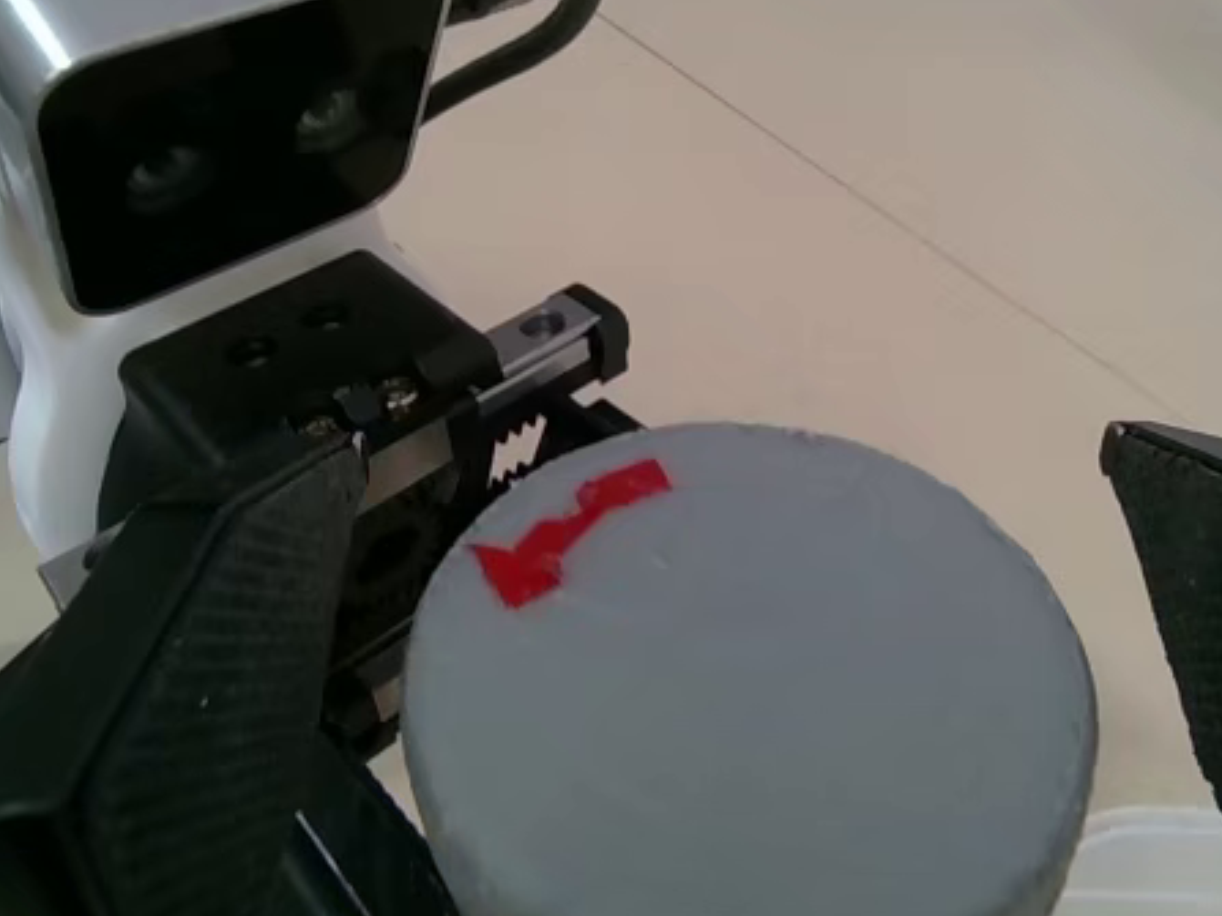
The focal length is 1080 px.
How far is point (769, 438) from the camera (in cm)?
8.6
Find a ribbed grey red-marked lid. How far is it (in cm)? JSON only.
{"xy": [755, 715], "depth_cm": 6.7}
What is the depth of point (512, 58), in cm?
15.8
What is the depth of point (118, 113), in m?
0.091
